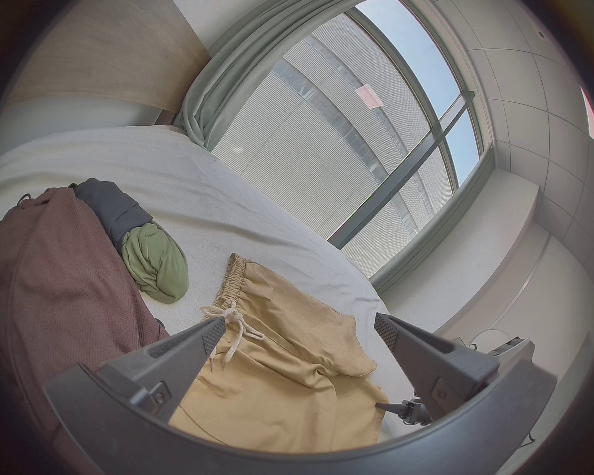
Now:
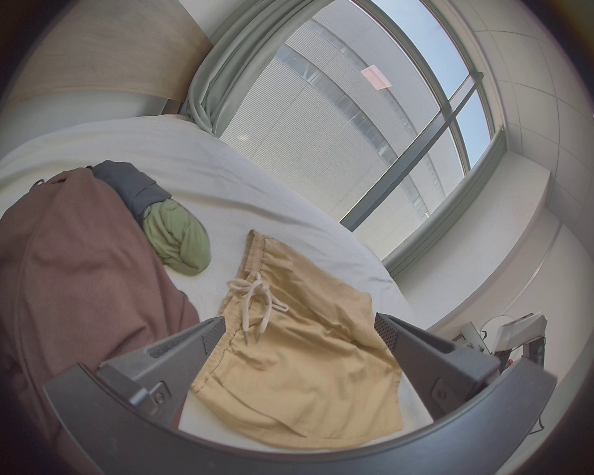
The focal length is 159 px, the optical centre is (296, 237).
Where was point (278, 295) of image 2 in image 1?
[254, 324]
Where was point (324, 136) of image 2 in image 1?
[316, 153]
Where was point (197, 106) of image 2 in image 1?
[191, 118]
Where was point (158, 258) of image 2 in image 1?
[136, 285]
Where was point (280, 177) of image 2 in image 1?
[270, 192]
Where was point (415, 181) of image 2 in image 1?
[404, 198]
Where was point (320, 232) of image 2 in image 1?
[306, 251]
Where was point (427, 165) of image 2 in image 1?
[416, 182]
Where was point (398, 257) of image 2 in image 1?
[386, 275]
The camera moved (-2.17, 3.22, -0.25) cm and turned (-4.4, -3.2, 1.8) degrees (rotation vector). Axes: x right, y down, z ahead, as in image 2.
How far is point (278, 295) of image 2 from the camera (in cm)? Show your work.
Match in image 1: (254, 324)
Lens distortion: too large to triangulate
Depth by eye: about 26.5 cm
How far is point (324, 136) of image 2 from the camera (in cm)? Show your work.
Match in image 1: (316, 153)
Lens distortion: too large to triangulate
Depth by eye: about 105.6 cm
